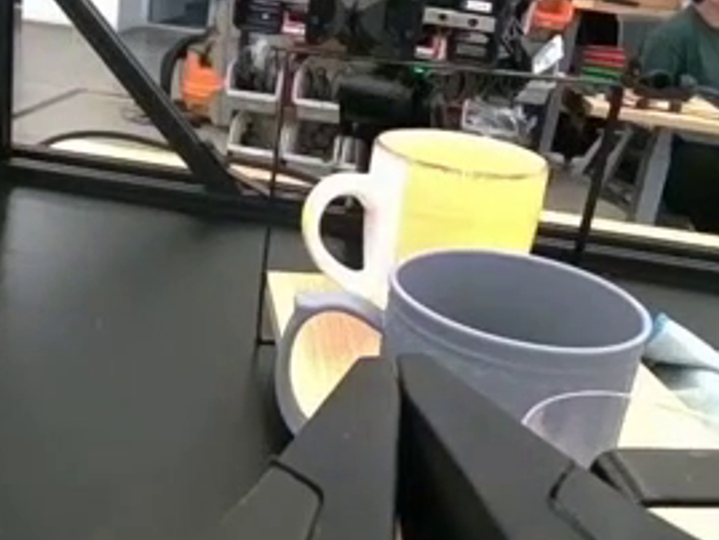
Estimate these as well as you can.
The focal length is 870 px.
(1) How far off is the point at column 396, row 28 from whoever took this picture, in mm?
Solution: 572 millimeters
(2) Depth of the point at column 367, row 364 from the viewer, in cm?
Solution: 10.1 centimeters
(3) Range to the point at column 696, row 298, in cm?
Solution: 73.1 centimeters
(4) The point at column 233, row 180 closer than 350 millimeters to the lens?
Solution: No
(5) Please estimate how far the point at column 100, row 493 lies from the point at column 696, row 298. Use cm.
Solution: 53.1 centimeters
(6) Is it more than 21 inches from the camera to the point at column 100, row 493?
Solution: No
